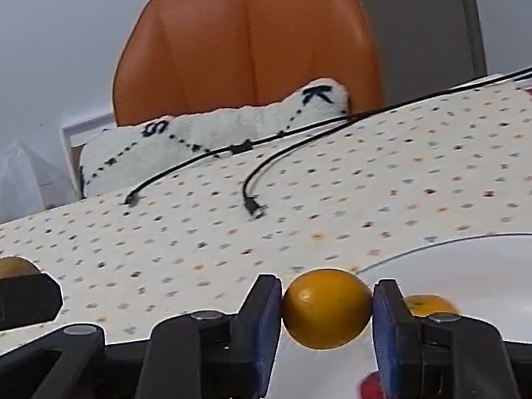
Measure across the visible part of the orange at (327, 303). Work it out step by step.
Physical size ≈ 1.9 cm
Edge pixels: (327, 269), (327, 349)
Size in the image = 349 − 269 = 80 px
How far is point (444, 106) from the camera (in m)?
0.58
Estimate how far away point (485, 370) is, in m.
0.08
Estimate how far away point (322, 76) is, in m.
0.92
